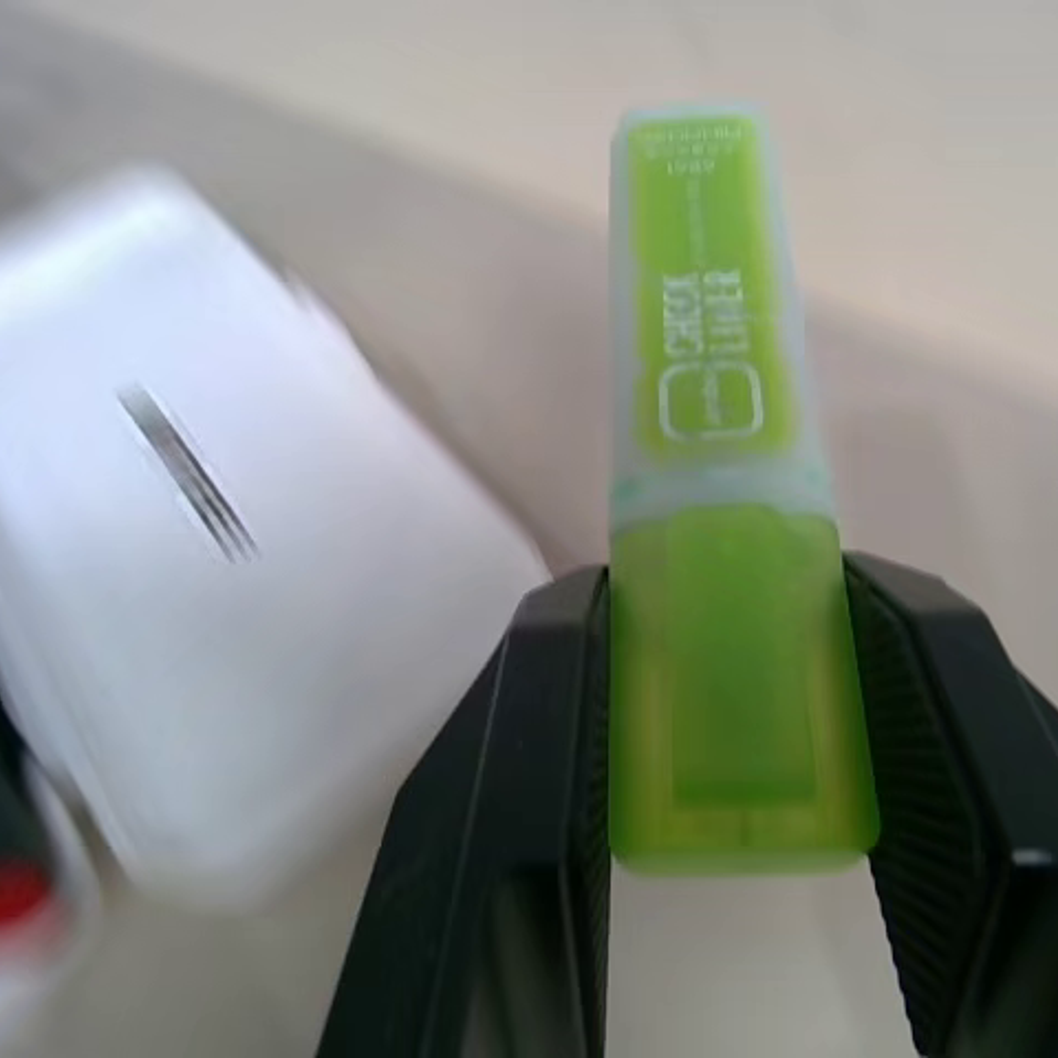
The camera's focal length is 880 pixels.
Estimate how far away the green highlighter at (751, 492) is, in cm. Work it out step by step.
Real span ≈ 2.3 cm
Opposite edges: (613, 492), (832, 492)
Span in pixels = 832 − 613 = 219 px
Distance from the camera = focal length × real span / span in pixels = 880 × 2.3 / 219 = 9.2 cm
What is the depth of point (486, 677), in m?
0.071
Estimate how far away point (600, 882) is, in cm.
6.7
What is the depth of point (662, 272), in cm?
10.8
